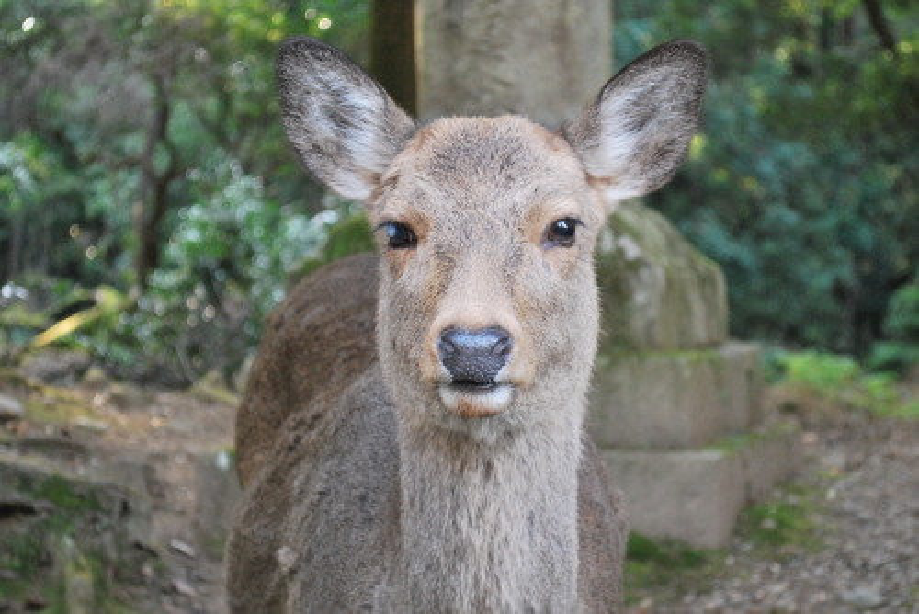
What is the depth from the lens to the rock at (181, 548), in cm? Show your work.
Edges: (169, 540), (196, 555)
True size parallel to the image plane ≈ 17.5 cm
Size in the image = √((196 - 169)² + (555 - 540)²) = 31 px
Focal length ≈ 1080 px
Distance from the camera = focal length · true size / size in the image = 1080 · 17.5 / 31 = 609.7 cm
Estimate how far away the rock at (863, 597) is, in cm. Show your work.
Edges: (841, 597), (884, 598)
True size parallel to the image plane ≈ 21.1 cm
Size in the image = √((884 - 841)² + (598 - 597)²) = 43 px
Distance from the camera = focal length · true size / size in the image = 1080 · 21.1 / 43 = 530.0 cm
